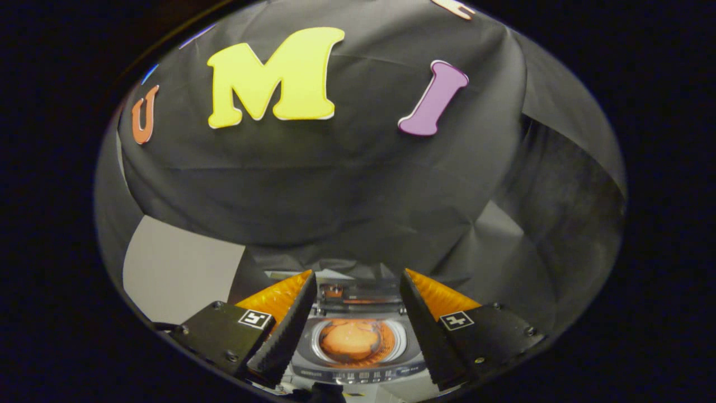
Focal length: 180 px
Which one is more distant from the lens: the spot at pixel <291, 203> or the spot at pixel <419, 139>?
spot at pixel <291, 203>
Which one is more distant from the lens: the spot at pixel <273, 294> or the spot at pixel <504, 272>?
spot at pixel <504, 272>
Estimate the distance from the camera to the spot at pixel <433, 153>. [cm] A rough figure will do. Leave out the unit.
48
